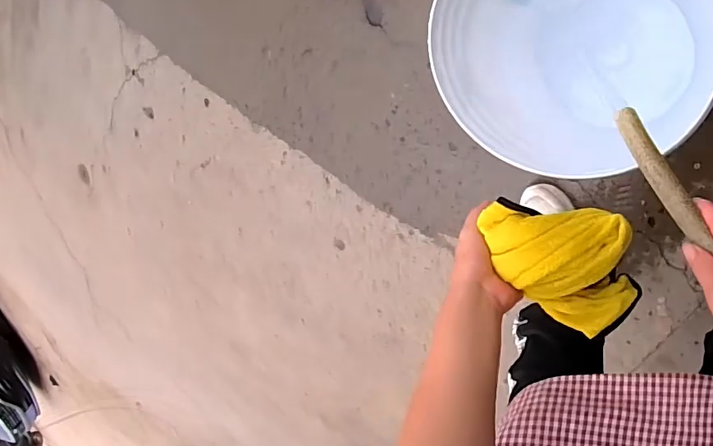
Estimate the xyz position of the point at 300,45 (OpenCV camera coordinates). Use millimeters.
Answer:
(-146, -389, 1068)

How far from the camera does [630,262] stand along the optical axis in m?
0.856

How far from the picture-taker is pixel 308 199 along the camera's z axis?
1.247 metres

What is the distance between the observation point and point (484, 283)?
43.2cm

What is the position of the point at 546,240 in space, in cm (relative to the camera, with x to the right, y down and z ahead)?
(15.8, 1.3, 40.2)

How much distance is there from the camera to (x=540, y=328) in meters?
0.703

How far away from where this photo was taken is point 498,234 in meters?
0.437

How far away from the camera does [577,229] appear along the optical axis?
39.3cm

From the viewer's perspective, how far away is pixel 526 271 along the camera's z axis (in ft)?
1.363

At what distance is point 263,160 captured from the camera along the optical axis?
1267mm

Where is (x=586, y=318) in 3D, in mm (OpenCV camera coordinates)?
(212, 86, 425)

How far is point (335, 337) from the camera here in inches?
56.80
